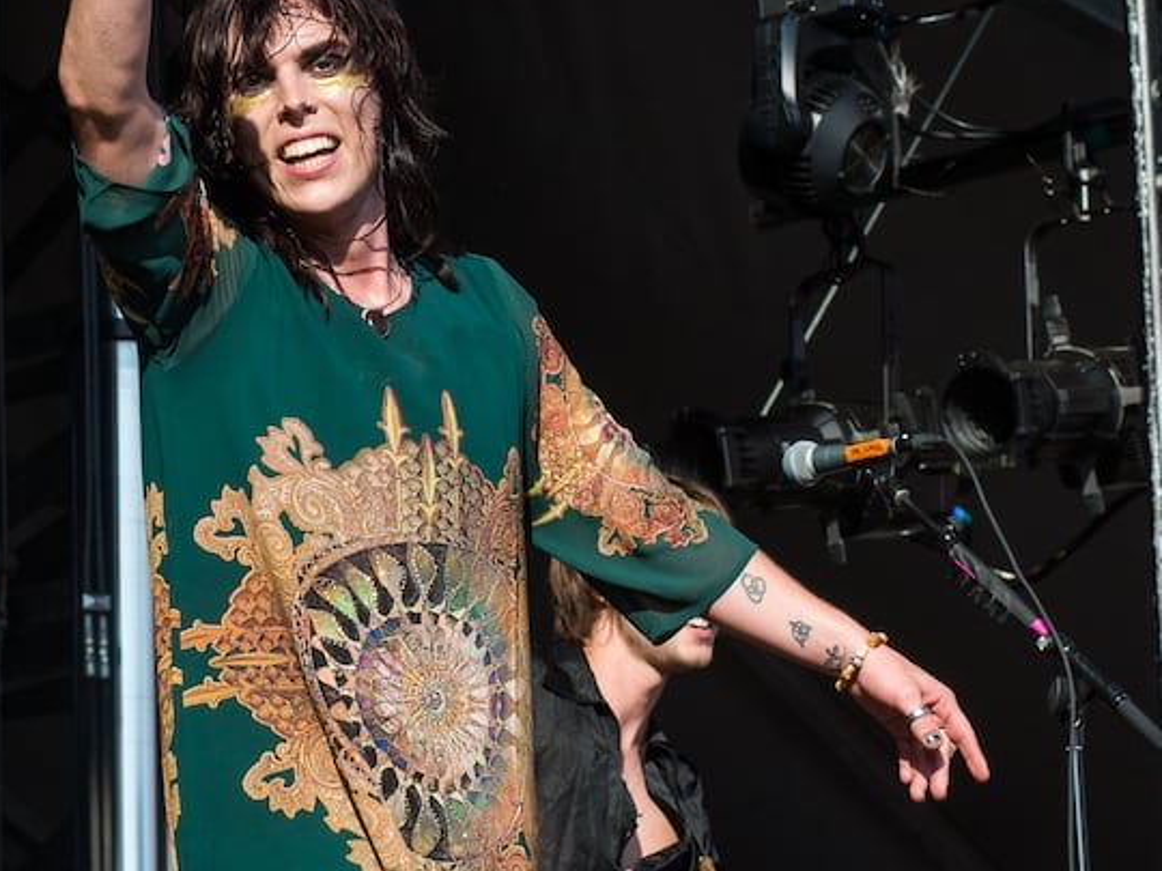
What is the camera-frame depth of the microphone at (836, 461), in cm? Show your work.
Edges: (780, 464), (893, 457)
True span across the line of sight ≈ 20.5 cm
Span in the image = √((893 − 780)² + (464 − 457)²) = 113 px
Focal length ≈ 5870 px
Distance from the camera = focal length × true span / span in the image = 5870 × 20.5 / 113 = 1064.9 cm
